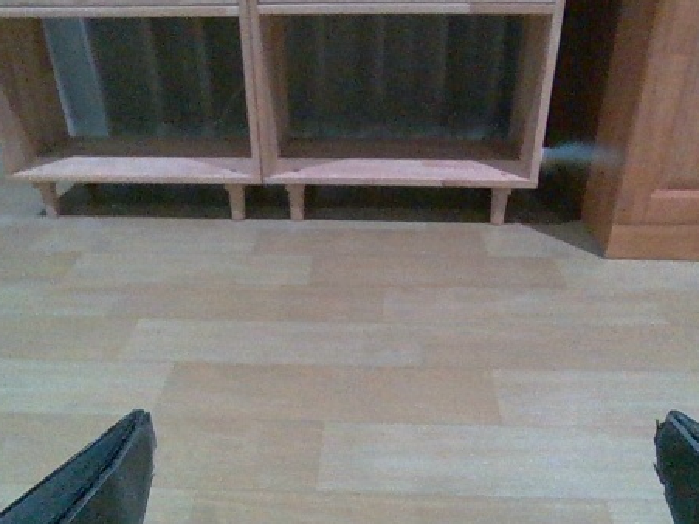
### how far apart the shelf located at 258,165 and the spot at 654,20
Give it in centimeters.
81.2 centimeters

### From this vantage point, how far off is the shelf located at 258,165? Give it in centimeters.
138.5 centimeters

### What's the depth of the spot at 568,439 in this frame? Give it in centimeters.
81.2 centimeters

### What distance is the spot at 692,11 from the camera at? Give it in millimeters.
1025 millimeters

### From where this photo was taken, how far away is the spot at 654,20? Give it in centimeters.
104.4 centimeters

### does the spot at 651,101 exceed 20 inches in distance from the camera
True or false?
true

